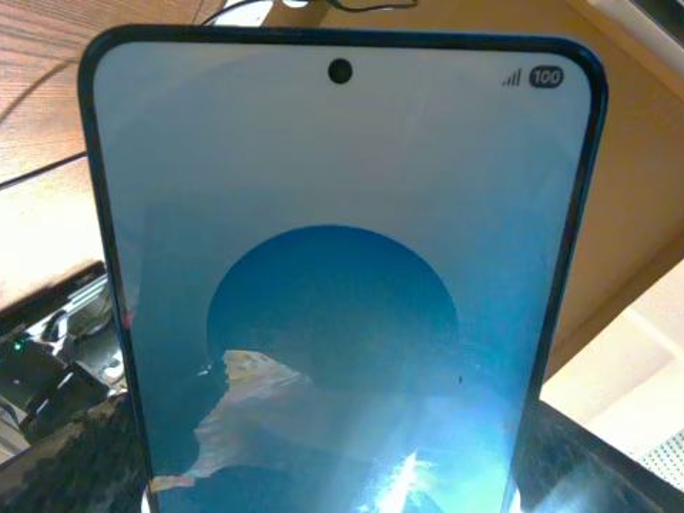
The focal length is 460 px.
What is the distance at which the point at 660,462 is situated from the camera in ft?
8.512

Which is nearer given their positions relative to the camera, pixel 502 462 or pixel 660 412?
pixel 502 462

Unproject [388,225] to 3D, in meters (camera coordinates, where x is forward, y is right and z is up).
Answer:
(0.077, 0.008, 0.005)

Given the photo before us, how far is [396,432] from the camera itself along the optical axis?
91 mm

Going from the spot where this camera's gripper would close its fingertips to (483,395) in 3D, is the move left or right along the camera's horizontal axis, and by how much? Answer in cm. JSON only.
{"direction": "right", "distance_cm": 2.8}

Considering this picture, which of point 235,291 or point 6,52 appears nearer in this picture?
point 235,291

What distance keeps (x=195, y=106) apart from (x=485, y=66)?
4.3cm

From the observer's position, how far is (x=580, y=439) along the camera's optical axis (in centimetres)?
7.3

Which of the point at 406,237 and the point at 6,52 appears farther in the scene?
the point at 6,52

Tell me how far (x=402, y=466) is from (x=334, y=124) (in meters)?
0.068

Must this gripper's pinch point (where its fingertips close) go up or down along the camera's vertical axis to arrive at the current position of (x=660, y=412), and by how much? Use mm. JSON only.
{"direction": "down", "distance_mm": 873}

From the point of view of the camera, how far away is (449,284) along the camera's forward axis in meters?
0.080

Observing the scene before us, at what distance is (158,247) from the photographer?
0.078 metres

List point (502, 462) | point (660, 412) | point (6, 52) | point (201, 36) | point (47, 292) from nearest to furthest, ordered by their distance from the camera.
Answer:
point (201, 36) → point (502, 462) → point (6, 52) → point (47, 292) → point (660, 412)

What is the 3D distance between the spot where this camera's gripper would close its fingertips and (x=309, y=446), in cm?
0.7

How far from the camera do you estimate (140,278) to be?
0.080 m

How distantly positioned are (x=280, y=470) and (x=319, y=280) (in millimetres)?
43

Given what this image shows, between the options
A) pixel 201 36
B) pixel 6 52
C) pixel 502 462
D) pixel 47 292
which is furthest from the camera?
pixel 47 292

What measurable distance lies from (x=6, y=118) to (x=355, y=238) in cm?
34.5

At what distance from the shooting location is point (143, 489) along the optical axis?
9.1 cm

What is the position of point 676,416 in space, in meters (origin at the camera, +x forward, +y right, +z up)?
(2.649, 1.923, -0.923)

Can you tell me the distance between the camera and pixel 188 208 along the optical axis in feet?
0.249

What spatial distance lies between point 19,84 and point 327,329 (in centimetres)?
33.0

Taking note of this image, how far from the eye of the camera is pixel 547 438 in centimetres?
8.3

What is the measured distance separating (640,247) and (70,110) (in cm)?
93.5

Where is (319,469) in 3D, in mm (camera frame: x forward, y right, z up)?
(94, -5, -43)

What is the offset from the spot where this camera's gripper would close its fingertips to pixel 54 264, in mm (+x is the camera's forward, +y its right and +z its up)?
(447, -339, 25)
